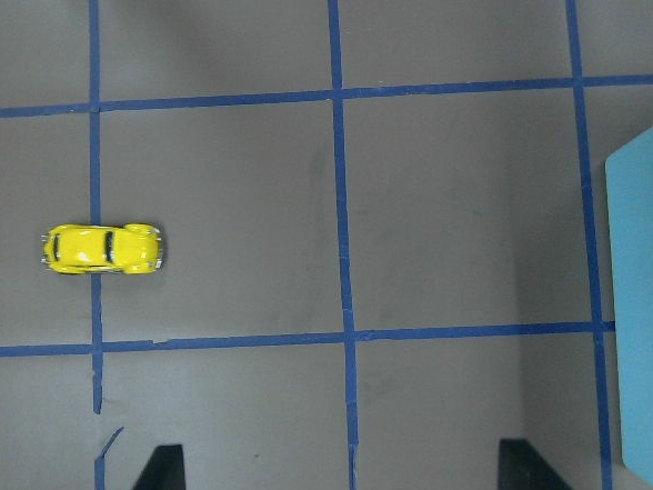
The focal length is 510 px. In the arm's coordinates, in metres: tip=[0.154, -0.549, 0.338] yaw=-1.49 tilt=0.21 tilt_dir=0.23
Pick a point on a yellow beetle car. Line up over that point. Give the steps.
Yellow beetle car: pixel (77, 249)
Where the gripper would land: (325, 366)
Gap right in the picture ≈ -0.230 m
Gap up in the picture ≈ 0.114 m
Picture right, in the arm's axes = (cos(yaw), sin(yaw)) = (cos(-1.49), sin(-1.49)) = (0.081, -0.997)
Picture up, in the arm's axes = (-sin(yaw), cos(yaw)) = (0.997, 0.081)
Move = gap right * picture right + gap up * picture up = -0.230 * (0.081, -0.997) + 0.114 * (0.997, 0.081) = (0.095, 0.239) m
New position = tip + move = (0.154, -0.549) + (0.095, 0.239) = (0.249, -0.310) m
Length of the move = sqrt(0.095^2 + 0.239^2) = 0.257 m
Already lined up (within 0.02 m)? 0.257 >= 0.02, so no
